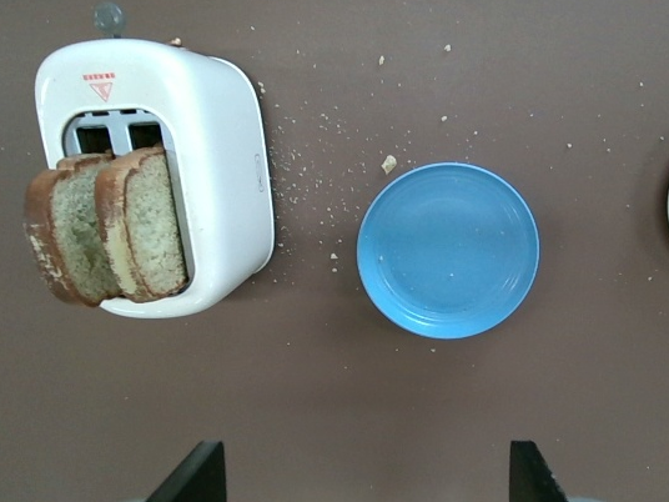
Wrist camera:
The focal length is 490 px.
[request] Where along the depth axis is the blue plate, counting from the camera?
[reply] 54.2 cm
[request] Would you mind estimating how wide the blue plate is?
[reply] 19.6 cm
[request] depth from camera for the white two-slot toaster
[reply] 35.8 cm
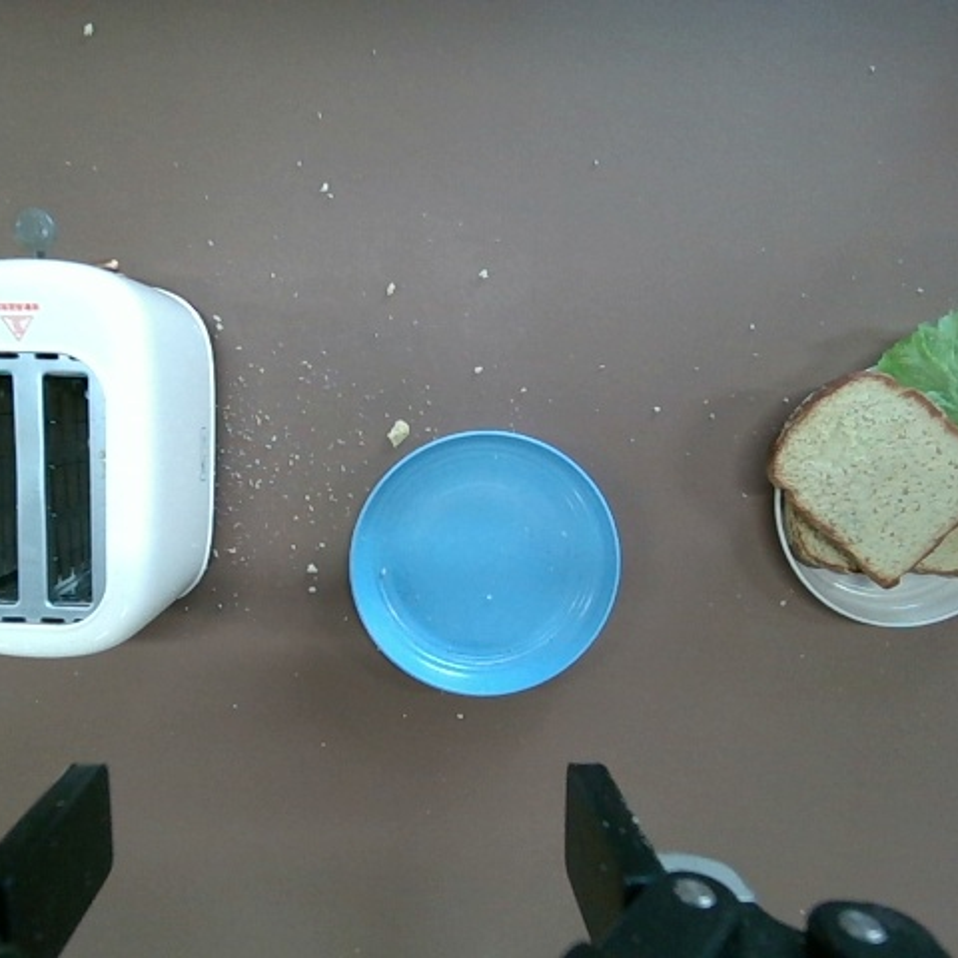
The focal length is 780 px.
[request] Where along the depth axis is the toaster, counting from the camera?
[reply] 44.0 cm
[request] depth from camera for the top slice
[reply] 52.7 cm
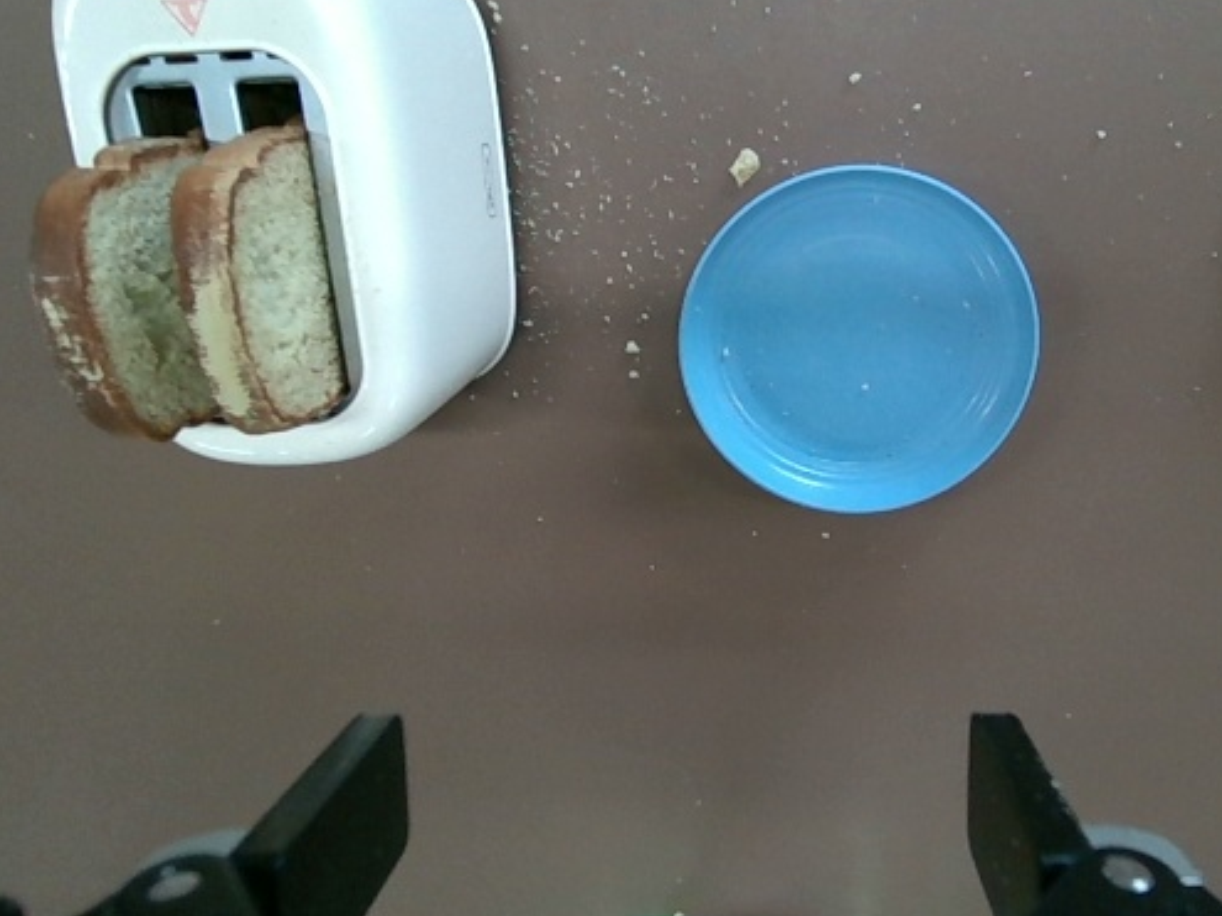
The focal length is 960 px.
[request] Where along the depth axis is the white two-slot toaster, counting from the camera?
[reply] 35.8 cm
[request] depth from camera for the blue plate
[reply] 54.2 cm
